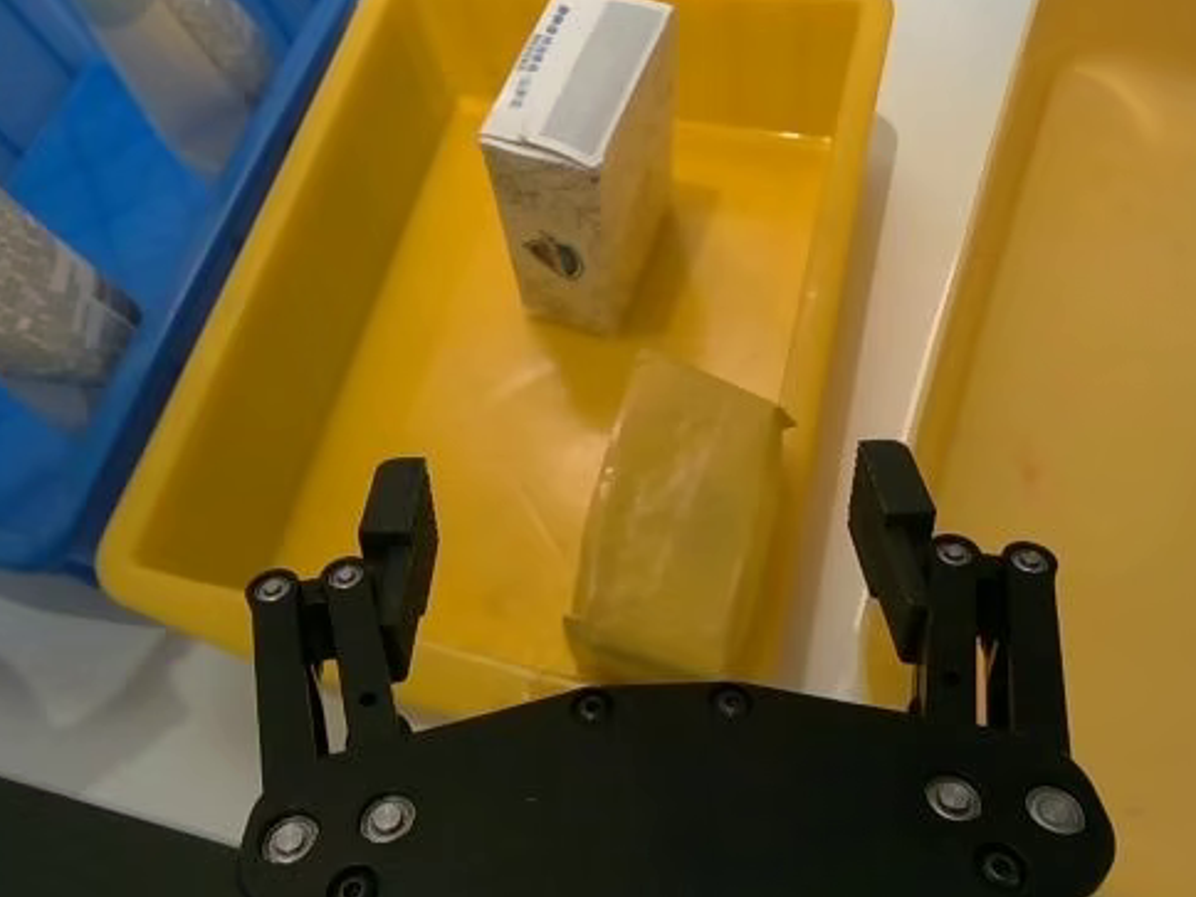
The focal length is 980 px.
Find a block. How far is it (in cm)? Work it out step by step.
Location: (678, 512)
Opposite edges: (589, 504), (766, 558)
Size in the image = sqrt((766 - 589)^2 + (558 - 504)^2) = 185 px
Real size ≈ 3.9 cm
Distance = focal length * real size / size in the image = 980 * 3.9 / 185 = 20.7 cm
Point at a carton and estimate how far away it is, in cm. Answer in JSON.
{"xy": [579, 166], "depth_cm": 25.7}
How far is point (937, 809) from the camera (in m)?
0.11
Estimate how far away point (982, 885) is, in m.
0.10
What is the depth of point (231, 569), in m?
0.30
